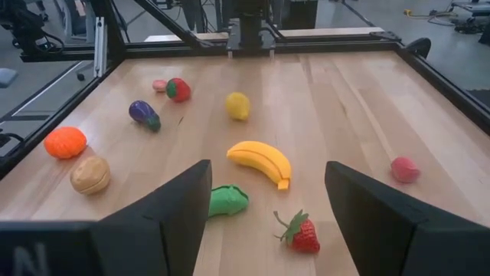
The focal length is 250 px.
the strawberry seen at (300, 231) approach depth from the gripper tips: 9.6 cm
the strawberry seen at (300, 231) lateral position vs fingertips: 4.4 cm to the right
